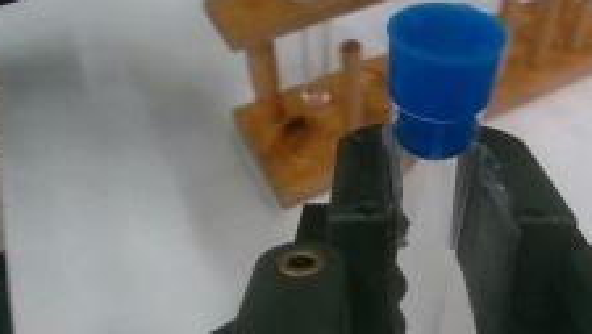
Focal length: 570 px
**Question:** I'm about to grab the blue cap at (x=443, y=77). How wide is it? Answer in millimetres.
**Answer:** 13 millimetres

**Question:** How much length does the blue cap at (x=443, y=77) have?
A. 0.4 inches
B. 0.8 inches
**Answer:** B

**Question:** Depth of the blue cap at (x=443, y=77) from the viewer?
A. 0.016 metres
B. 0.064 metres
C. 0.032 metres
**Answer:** B

